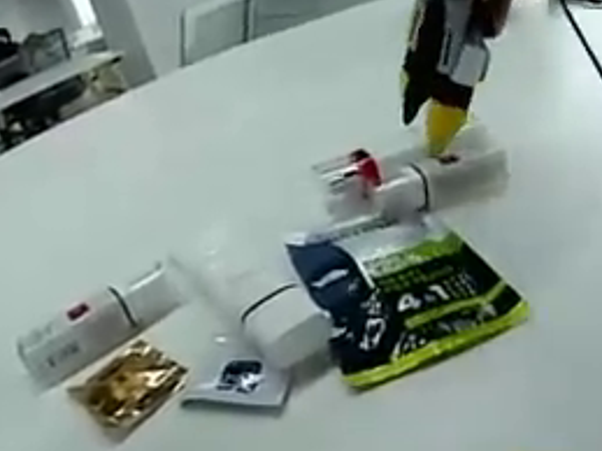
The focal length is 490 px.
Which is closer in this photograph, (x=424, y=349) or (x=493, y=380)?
(x=493, y=380)

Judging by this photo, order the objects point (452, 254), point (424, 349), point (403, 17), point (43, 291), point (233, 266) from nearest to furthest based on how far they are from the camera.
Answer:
1. point (424, 349)
2. point (452, 254)
3. point (233, 266)
4. point (43, 291)
5. point (403, 17)

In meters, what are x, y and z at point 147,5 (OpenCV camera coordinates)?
(-0.842, -1.322, 2.614)

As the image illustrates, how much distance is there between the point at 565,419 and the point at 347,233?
21.3 centimetres

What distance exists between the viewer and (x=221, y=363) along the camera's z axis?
0.924ft

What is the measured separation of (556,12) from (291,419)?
3.580 feet

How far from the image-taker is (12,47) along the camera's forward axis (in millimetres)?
3324

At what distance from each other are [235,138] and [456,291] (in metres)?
0.404

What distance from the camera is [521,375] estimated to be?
233 mm

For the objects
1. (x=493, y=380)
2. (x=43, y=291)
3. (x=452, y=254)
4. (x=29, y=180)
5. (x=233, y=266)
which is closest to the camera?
(x=493, y=380)

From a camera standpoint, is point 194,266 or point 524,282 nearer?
point 524,282

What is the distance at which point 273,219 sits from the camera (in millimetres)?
424

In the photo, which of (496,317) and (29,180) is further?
(29,180)

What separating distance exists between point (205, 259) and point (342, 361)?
0.549 feet

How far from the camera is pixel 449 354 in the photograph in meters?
0.258

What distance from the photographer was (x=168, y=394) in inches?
10.62

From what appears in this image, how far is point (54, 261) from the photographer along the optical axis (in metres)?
0.445

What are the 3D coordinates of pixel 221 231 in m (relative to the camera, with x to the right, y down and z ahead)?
(-0.069, 0.005, 0.424)

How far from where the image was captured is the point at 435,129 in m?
0.374

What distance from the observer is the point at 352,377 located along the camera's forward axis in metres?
0.253

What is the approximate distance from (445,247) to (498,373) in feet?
0.370

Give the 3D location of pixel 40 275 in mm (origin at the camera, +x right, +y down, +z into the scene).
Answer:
(-250, 48, 425)

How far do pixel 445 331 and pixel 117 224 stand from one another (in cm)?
35.4
